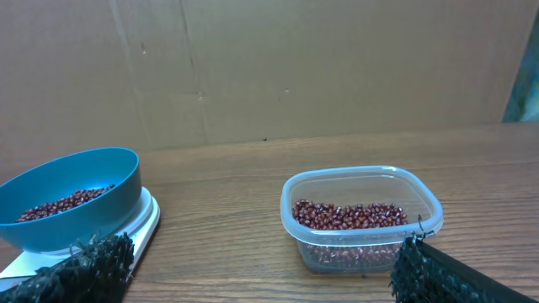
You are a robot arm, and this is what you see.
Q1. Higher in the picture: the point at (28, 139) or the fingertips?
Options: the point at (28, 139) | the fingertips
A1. the point at (28, 139)

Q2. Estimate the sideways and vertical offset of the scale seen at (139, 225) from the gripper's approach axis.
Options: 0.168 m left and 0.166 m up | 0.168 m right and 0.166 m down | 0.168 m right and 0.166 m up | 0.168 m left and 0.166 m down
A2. 0.168 m left and 0.166 m down

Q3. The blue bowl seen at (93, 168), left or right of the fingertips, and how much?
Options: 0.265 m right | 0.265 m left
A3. 0.265 m left

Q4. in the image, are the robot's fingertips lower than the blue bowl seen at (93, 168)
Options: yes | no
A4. yes

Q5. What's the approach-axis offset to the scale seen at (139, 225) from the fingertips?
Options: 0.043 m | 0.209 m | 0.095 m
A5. 0.209 m

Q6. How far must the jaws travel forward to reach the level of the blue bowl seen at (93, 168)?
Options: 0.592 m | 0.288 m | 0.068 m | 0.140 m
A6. 0.288 m

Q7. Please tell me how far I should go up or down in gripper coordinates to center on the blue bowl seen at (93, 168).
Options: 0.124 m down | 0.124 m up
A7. 0.124 m down

